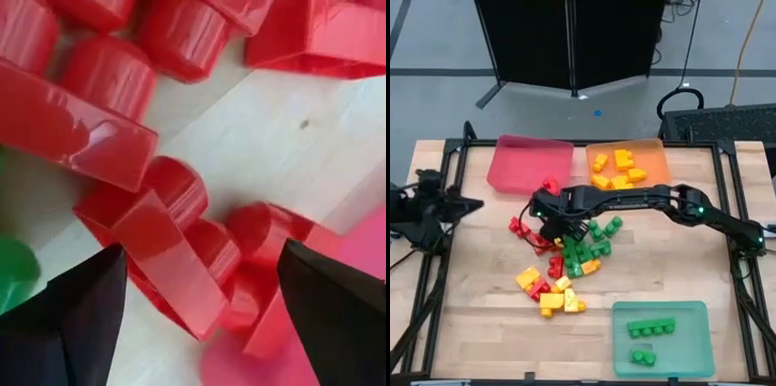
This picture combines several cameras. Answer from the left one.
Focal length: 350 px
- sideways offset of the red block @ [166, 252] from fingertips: Left by 10mm.
